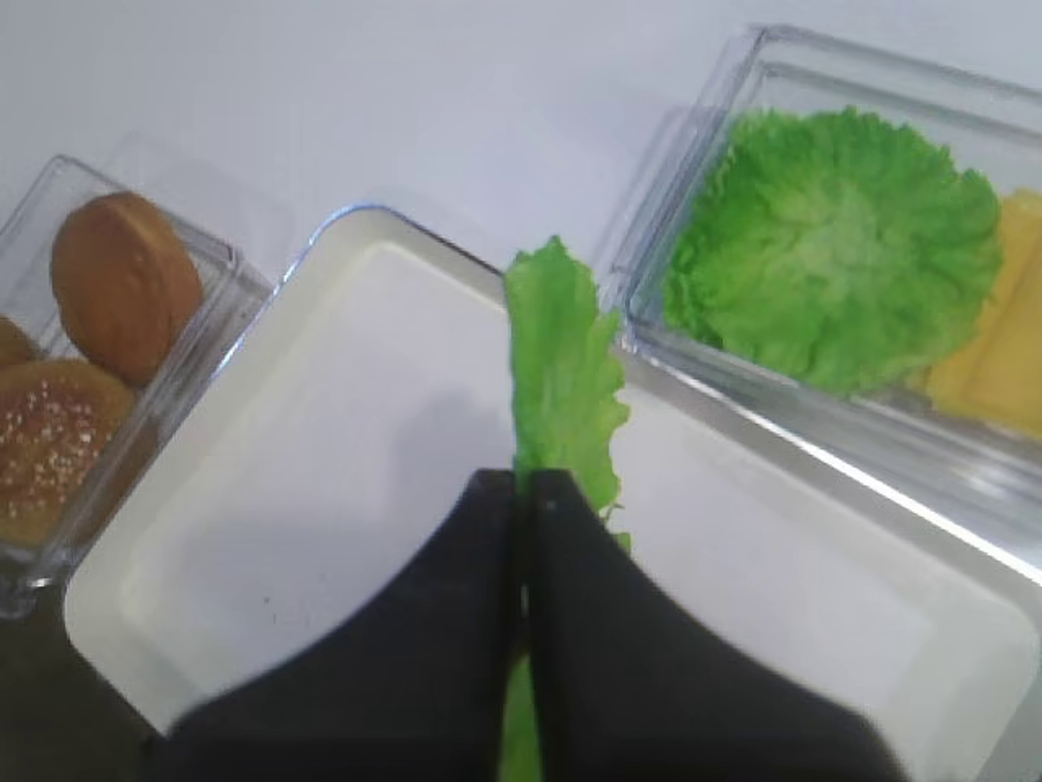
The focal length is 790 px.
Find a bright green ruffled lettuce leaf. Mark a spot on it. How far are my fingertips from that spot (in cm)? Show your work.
Where the fingertips would meet: pixel (522, 529), depth ≈ 12.2 cm
Bright green ruffled lettuce leaf: pixel (837, 256), depth ≈ 30.9 cm
Ahead = object depth - fingertip depth = 30.9 - 12.2 = 18.7 cm
Right of the fingertips ≈ 12.1 cm
Down from the fingertips ≈ -6.8 cm
Straight-line distance = √(ahead² + right² + down²) = √(18.7² + 12.1² + (-6.8)²) = 23.3 cm
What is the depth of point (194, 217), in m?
0.445
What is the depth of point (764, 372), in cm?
30.5
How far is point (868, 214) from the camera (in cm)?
31.2
